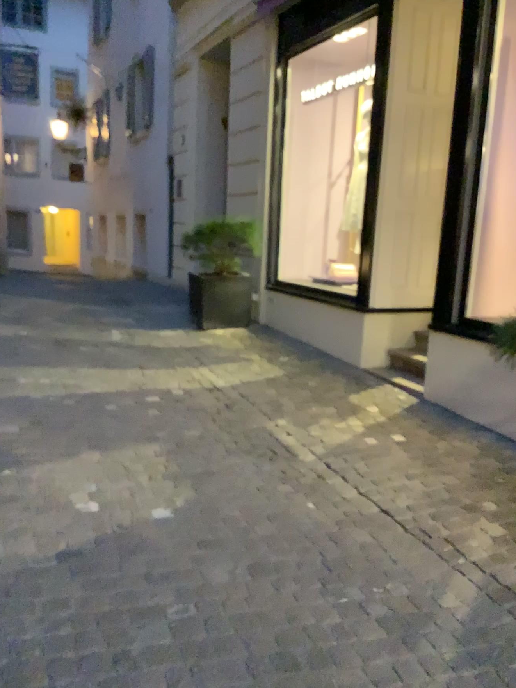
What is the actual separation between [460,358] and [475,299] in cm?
59

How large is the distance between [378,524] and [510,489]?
900mm

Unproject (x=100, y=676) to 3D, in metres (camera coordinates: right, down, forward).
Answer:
(-0.45, 0.95, 1.78)

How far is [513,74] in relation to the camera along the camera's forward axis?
4.45 meters

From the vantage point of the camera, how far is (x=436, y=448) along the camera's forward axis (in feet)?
12.7

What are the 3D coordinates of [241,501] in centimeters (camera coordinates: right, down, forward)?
(-8, 76, 301)

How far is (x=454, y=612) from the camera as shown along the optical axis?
234 cm

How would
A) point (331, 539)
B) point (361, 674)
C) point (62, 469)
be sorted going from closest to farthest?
point (361, 674) → point (331, 539) → point (62, 469)

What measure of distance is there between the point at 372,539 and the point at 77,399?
2.31 metres

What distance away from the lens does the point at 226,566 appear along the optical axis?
8.00 feet

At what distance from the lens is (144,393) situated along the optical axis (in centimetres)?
455

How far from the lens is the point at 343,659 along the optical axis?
200 centimetres

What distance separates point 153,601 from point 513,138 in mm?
3931

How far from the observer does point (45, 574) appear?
223 cm

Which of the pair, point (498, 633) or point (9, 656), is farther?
point (498, 633)

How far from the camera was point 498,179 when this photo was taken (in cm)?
458

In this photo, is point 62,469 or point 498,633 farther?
point 62,469

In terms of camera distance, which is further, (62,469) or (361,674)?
(62,469)

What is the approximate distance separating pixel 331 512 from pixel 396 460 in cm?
84

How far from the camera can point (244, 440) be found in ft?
12.7

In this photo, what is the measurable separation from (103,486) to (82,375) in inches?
80.3

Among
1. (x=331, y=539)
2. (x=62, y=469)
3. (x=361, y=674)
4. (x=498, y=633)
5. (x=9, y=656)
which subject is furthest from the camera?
(x=62, y=469)

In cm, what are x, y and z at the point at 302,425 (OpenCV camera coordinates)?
(30, 55, 421)
